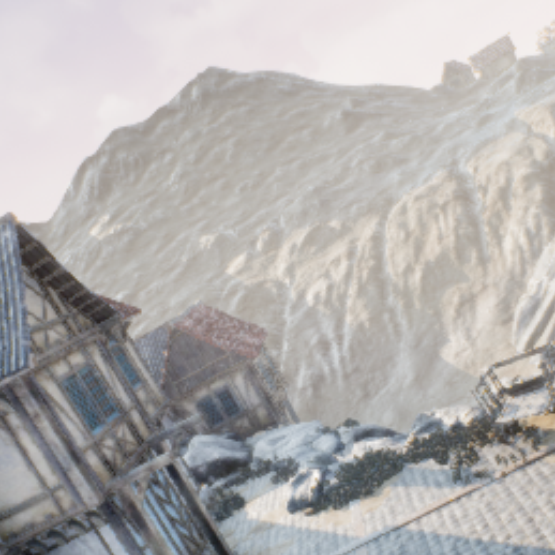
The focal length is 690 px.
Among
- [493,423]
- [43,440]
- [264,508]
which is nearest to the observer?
[43,440]

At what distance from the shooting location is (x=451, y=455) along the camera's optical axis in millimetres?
16817

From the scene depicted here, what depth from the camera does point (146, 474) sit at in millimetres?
13776

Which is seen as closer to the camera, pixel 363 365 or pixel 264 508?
pixel 264 508

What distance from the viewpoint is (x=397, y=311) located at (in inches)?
2290

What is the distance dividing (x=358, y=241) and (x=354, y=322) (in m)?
15.4

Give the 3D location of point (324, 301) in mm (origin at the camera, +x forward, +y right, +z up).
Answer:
(64743, 4540, -2645)

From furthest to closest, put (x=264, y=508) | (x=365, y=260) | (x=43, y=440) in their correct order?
1. (x=365, y=260)
2. (x=264, y=508)
3. (x=43, y=440)

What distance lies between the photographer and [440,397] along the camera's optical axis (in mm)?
46825

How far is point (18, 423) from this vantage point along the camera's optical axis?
1335 centimetres

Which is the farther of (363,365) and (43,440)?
(363,365)

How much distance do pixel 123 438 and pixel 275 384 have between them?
17070 mm

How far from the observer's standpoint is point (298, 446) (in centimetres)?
2353

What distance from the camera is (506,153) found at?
66.9 meters

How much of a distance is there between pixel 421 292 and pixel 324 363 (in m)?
10.1

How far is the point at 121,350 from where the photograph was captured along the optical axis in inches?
817

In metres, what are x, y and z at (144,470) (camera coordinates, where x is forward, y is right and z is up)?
(13.77, -2.72, -4.04)

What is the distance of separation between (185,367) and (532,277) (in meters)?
31.6

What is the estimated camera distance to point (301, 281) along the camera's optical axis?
71.1 metres

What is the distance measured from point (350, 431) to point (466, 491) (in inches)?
310

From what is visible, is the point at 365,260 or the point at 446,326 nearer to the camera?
the point at 446,326

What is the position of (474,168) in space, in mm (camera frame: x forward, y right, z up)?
(68931, 19504, 10217)

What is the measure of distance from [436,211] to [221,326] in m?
38.0
